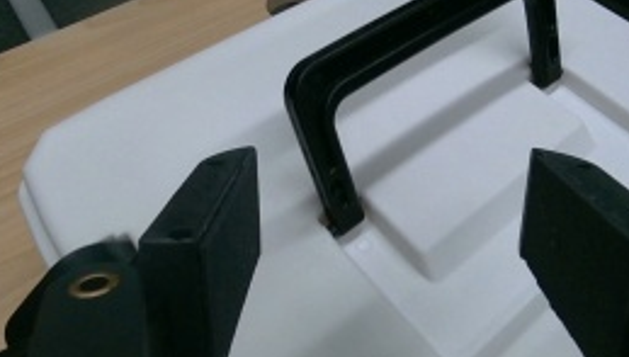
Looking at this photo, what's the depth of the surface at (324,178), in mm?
141 mm
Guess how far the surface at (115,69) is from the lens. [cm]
38.9 cm
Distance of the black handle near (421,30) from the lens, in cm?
14.5 cm
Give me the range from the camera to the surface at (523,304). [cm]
14.1 cm
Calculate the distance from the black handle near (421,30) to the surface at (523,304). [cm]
8.0 cm
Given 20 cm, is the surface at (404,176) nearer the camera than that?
yes
